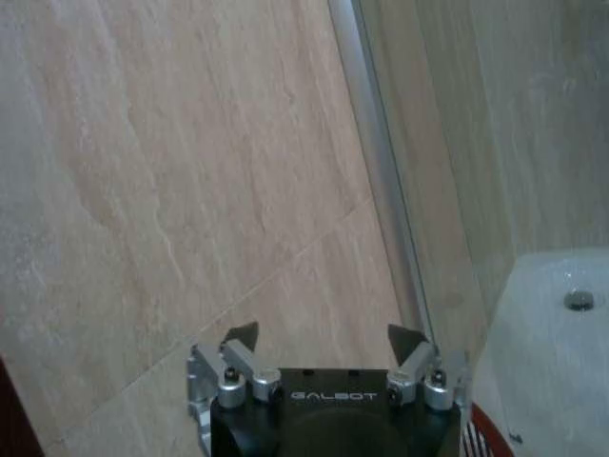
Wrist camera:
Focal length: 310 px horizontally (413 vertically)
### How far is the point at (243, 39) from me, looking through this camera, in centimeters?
Around 39.2 cm.

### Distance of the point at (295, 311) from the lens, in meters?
0.415 m.

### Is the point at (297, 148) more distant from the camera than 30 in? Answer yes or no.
no

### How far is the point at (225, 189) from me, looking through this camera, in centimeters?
36.0 cm, roughly.

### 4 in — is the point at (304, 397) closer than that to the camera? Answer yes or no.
no

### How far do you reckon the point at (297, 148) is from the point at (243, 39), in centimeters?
~12.4 cm

